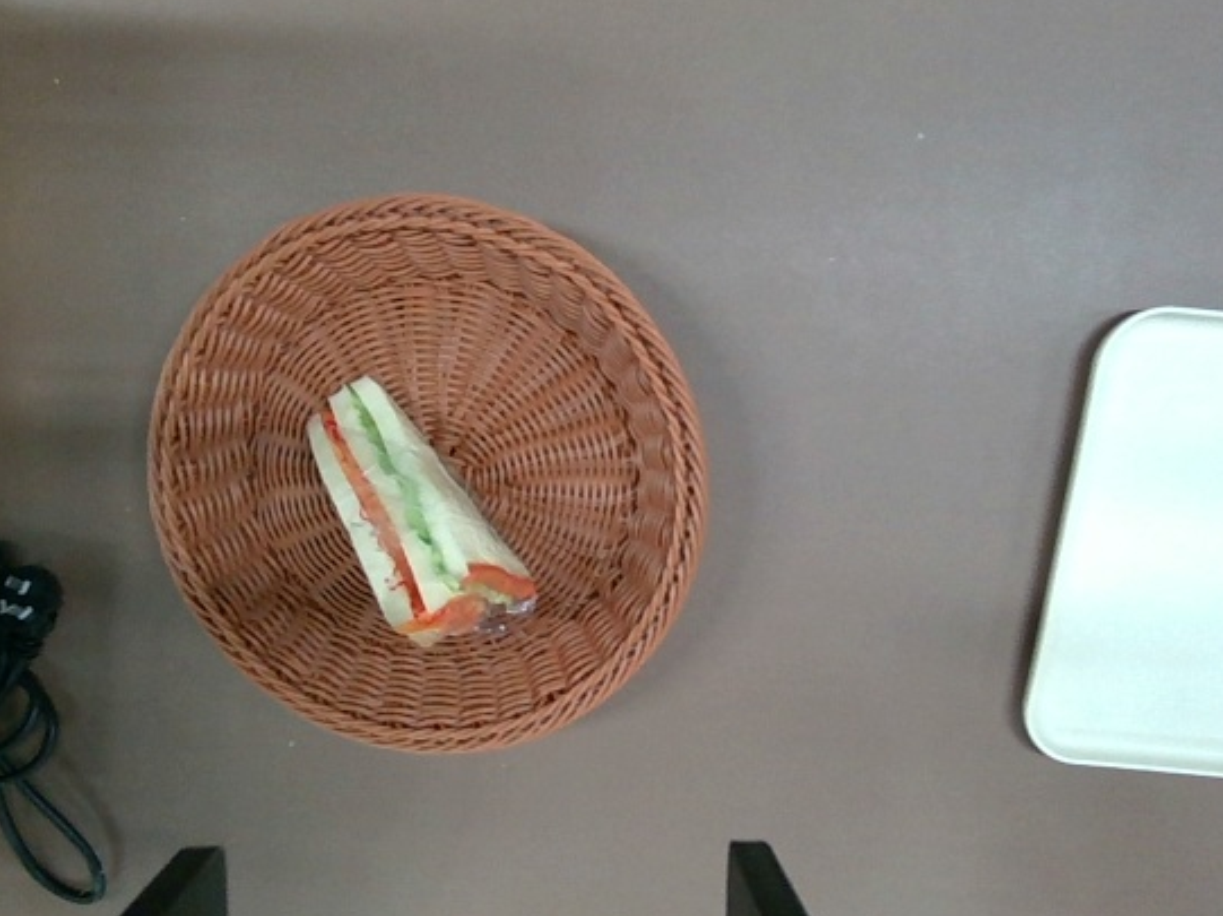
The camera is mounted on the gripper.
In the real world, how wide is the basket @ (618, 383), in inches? 11.4 in
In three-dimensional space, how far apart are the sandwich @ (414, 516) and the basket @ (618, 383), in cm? 13.4 cm
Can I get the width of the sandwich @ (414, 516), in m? 0.062 m
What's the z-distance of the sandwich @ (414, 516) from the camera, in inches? 16.2 in
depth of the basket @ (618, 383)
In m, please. 0.472 m
